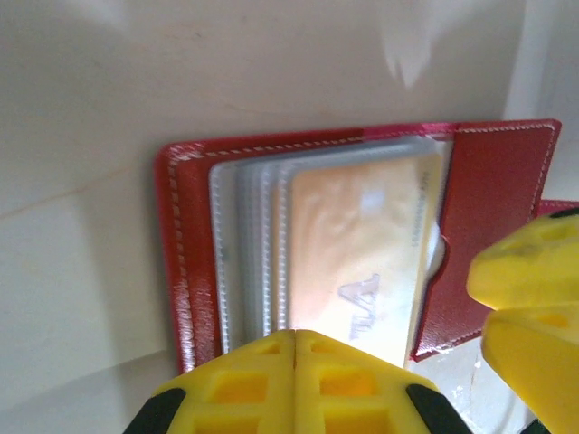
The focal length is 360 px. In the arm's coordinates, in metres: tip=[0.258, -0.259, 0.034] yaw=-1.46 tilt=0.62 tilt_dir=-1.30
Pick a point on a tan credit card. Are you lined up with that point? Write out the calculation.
Tan credit card: pixel (363, 217)
Spot straight below the gripper: (261, 315)
Offset right in the picture: about 0.026 m
Offset up in the picture: about 0.029 m
Picture right, in the arm's axes = (cos(yaw), sin(yaw)) = (cos(-1.46), sin(-1.46)) = (0.111, -0.994)
Picture up, in the arm's axes = (-sin(yaw), cos(yaw)) = (0.994, 0.111)
Move = offset right * picture right + offset up * picture up = 0.026 * (0.111, -0.994) + 0.029 * (0.994, 0.111) = (0.032, -0.023) m
Goal = tip + move = (0.258, -0.259) + (0.032, -0.023) = (0.290, -0.282) m
Length of the move = sqrt(0.032^2 + (-0.023)^2) = 0.039 m
Lined up (within 0.02 m)? 0.039 >= 0.02, so no
